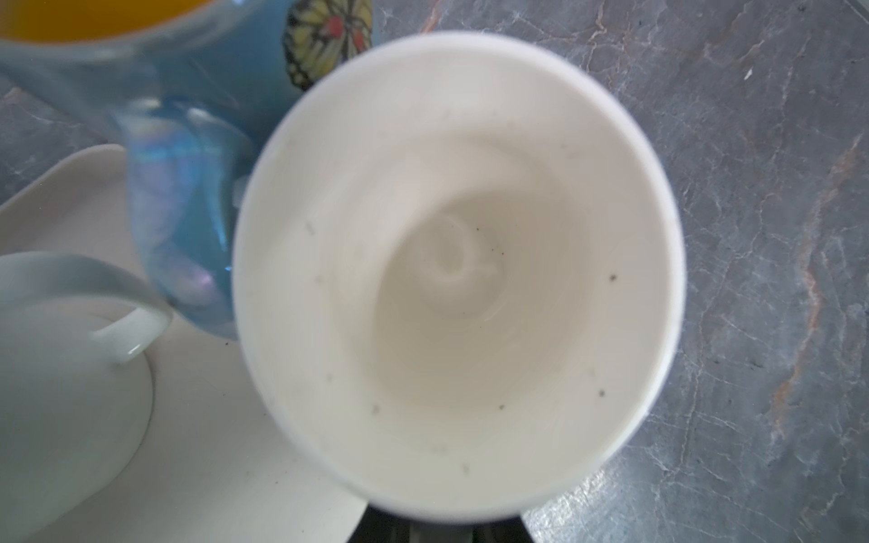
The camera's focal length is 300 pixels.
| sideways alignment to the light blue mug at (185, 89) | left: 45 millimetres |
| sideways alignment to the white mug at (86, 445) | left: 133 millimetres |
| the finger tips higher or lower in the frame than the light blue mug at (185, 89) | lower |
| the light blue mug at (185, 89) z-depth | 54 millimetres |
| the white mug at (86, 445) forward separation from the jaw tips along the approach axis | 14 millimetres |
